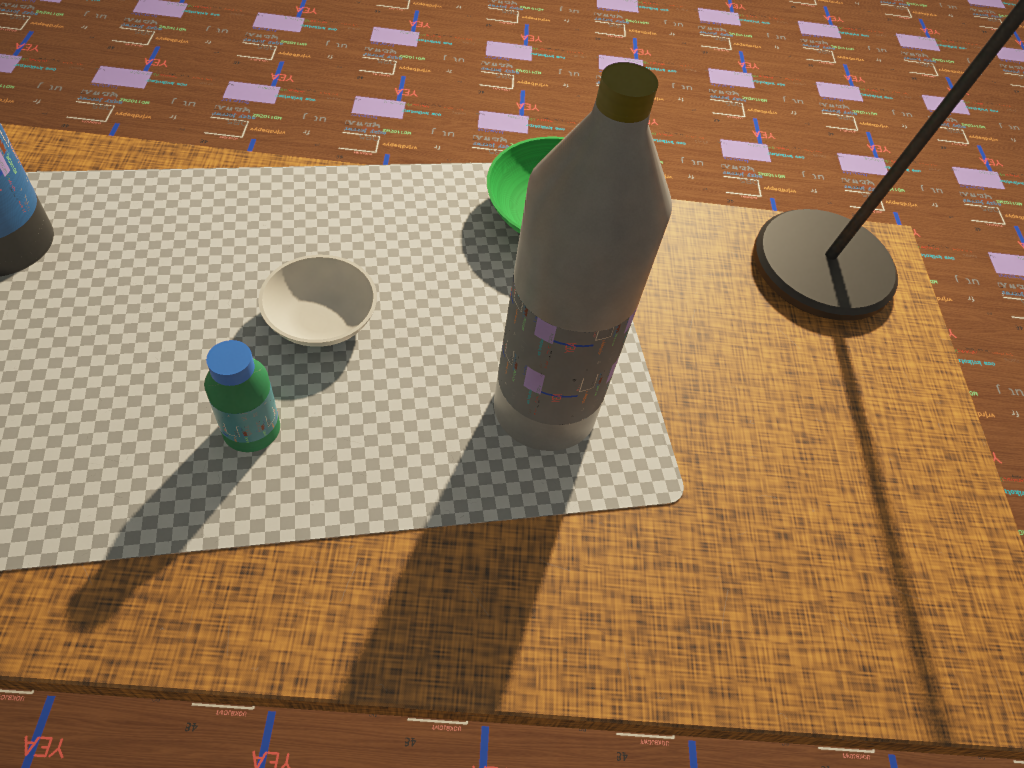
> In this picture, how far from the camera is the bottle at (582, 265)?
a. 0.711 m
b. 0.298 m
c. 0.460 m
c
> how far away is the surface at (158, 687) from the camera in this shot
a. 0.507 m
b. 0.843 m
a
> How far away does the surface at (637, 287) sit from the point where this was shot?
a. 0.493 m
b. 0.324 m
a
